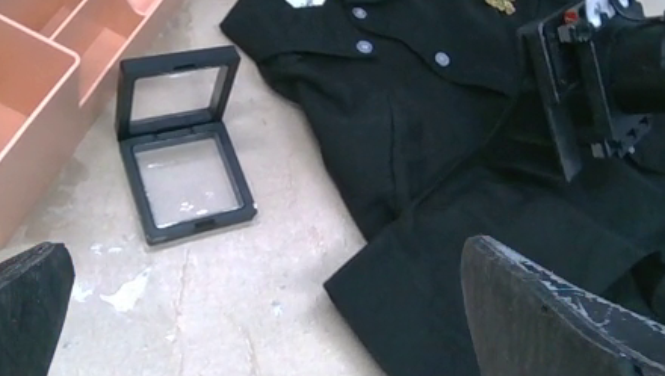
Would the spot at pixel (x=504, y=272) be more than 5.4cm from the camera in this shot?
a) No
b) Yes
b
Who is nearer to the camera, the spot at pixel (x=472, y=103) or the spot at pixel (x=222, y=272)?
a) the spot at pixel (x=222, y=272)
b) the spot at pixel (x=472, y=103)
a
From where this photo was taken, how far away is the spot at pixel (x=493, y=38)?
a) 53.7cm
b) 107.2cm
a
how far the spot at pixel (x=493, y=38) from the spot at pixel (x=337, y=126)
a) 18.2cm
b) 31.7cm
a
